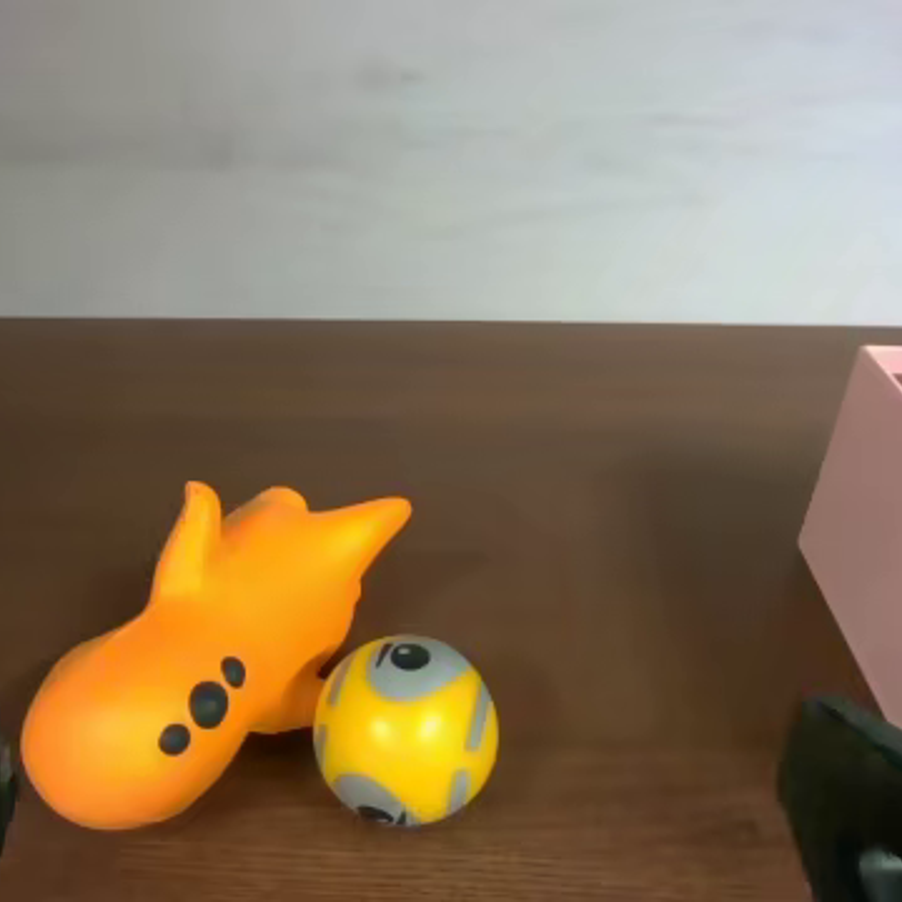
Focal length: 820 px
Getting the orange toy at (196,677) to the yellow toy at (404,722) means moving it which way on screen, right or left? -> right
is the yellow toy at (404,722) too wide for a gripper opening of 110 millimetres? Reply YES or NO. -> NO
